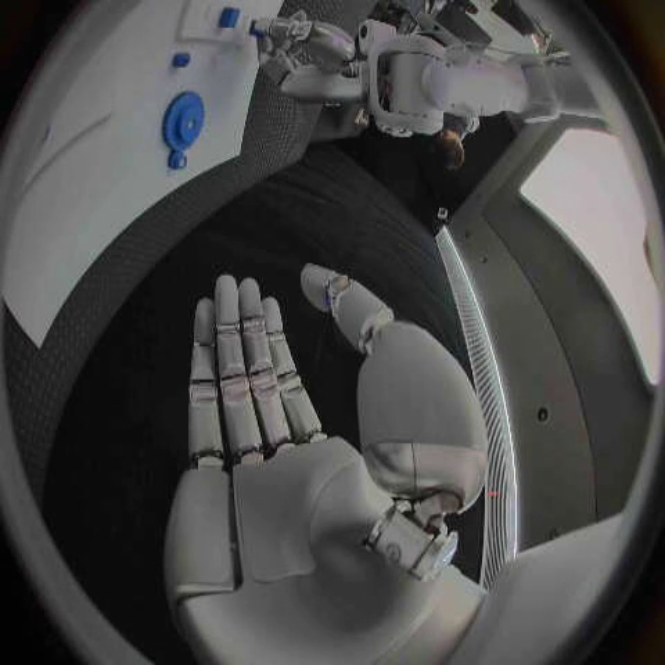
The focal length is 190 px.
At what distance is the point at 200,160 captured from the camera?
0.178m

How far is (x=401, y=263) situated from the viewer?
55.59 inches

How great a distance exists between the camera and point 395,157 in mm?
1937

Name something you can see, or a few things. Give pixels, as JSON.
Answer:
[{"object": "board", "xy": [83, 168]}]

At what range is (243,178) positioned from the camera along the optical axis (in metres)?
0.315

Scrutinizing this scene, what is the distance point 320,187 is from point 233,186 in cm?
123.9

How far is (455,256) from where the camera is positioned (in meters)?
1.859

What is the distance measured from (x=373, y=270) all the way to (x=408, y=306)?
31.0 centimetres

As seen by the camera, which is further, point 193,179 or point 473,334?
point 473,334

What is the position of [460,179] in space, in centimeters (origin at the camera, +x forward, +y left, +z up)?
(169.1, -167.7, 152.0)

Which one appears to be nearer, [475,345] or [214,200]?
[214,200]

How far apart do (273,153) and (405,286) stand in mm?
1176

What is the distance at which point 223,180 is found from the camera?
26.2cm

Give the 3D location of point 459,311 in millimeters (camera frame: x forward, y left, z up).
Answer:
(1585, -1320, 163)

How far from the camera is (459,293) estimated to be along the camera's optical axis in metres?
1.651

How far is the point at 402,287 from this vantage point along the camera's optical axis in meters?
1.271

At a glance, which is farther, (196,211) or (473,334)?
(473,334)

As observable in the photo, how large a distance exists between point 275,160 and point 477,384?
160.7 centimetres
